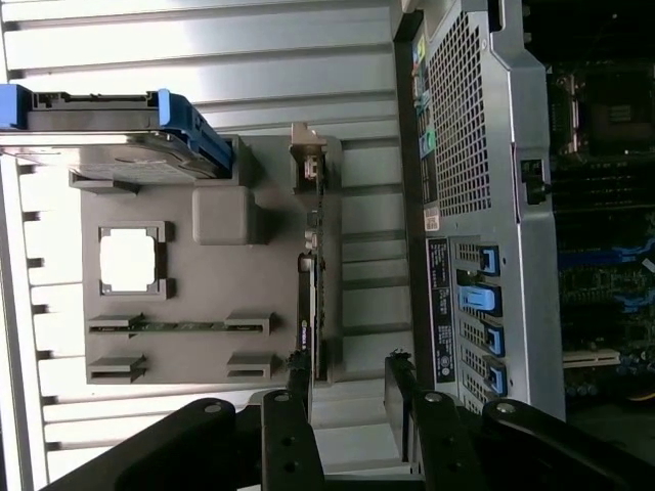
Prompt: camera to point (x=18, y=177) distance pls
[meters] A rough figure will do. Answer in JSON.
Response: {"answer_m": 0.34}

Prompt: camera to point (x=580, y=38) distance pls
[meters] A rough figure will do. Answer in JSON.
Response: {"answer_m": 0.32}

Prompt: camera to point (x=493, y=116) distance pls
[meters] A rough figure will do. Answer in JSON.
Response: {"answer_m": 0.19}

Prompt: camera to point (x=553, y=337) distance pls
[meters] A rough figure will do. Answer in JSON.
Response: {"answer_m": 0.18}

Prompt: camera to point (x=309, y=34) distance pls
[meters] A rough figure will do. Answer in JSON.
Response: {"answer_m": 0.34}

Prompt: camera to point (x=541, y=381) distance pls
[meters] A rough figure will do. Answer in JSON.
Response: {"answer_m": 0.18}

